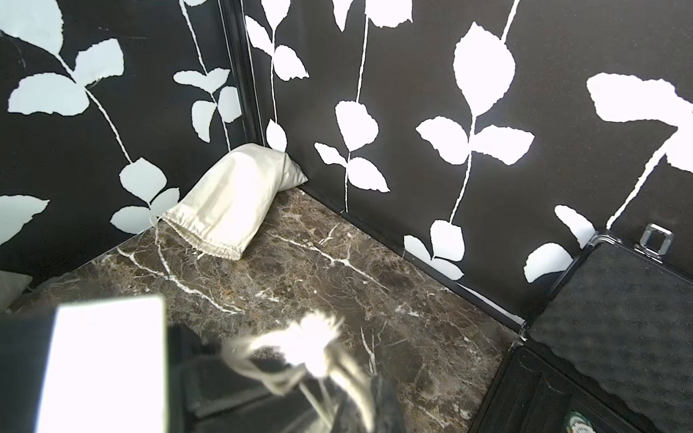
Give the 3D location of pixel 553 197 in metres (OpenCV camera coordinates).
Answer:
(0.291, -0.024, 0.409)

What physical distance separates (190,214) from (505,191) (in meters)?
0.555

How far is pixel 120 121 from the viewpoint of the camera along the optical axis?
57.5cm

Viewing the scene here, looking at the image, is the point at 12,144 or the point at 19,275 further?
the point at 19,275

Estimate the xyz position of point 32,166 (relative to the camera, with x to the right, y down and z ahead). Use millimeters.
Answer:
(-493, -75, 513)

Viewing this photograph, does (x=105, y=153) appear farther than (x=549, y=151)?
Yes

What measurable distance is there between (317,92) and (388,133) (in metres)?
0.168

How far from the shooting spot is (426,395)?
455 mm

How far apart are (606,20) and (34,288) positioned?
0.924 meters

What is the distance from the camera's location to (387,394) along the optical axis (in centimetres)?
45.5

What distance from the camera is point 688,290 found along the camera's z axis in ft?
1.065

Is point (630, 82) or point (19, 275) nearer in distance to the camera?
point (630, 82)

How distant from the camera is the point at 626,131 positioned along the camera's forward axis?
32.2 centimetres

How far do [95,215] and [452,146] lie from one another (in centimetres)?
67.1

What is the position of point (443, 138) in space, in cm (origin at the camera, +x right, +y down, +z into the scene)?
(15.5, -11.5, 47.5)

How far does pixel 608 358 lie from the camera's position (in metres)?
0.409

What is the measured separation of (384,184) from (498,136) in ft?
0.794

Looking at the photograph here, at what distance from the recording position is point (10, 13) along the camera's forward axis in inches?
16.78

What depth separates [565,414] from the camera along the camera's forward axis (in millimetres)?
421

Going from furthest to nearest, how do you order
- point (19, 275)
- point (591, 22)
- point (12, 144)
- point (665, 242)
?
point (19, 275)
point (12, 144)
point (665, 242)
point (591, 22)

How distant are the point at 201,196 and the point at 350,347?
15.33 inches

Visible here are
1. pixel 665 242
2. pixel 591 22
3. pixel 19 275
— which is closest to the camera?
pixel 591 22

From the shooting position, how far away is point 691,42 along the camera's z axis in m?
0.260
